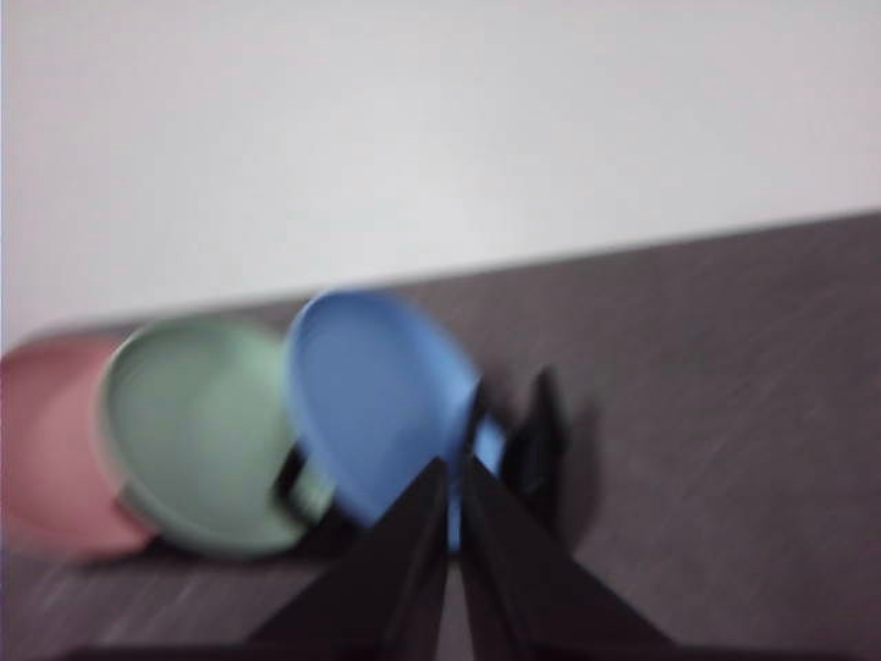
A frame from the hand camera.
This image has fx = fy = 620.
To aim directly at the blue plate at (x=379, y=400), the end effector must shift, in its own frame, down.
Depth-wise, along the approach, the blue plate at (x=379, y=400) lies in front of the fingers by 0.29m.
